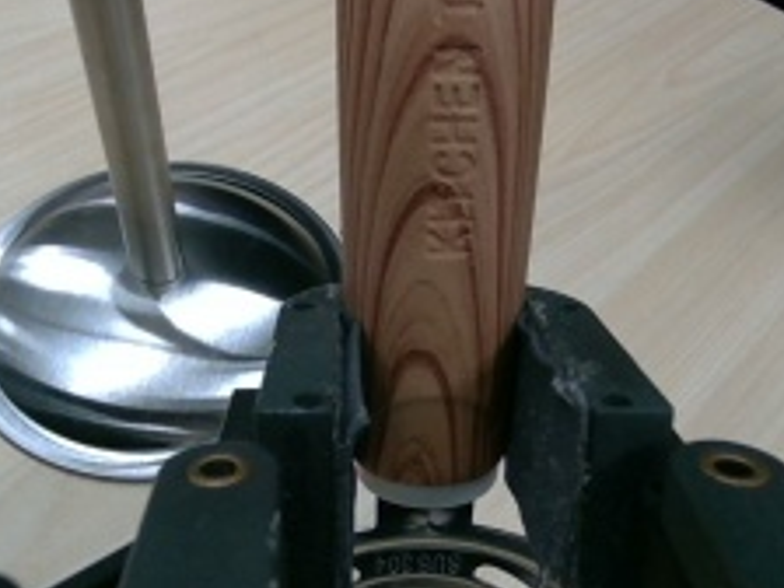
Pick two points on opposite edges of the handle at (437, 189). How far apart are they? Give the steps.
Physical size ≈ 2.3 cm
Opposite edges: (341, 189), (533, 189)
Size in pixels = 533 - 341 = 192 px
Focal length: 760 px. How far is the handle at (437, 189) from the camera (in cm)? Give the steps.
Depth = focal length × physical size / size in pixels = 760 × 2.3 / 192 = 9.1 cm
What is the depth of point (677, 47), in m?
0.44
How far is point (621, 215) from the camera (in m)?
0.35
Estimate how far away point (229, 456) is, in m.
0.07
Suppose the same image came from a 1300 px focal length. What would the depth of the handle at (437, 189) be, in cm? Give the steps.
Depth = focal length × physical size / size in pixels = 1300 × 2.3 / 192 = 15.6 cm
